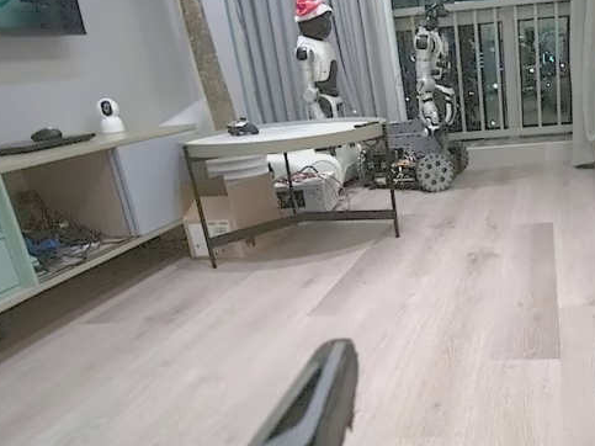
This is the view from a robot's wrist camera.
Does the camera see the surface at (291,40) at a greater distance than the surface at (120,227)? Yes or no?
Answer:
Yes.
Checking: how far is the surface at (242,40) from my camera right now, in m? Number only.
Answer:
3.63
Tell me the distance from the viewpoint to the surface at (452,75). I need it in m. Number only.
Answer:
3.51
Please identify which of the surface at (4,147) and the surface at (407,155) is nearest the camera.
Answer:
surface at (4,147)
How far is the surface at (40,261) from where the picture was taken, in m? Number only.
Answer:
2.14
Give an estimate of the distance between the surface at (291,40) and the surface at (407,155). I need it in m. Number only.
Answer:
0.93
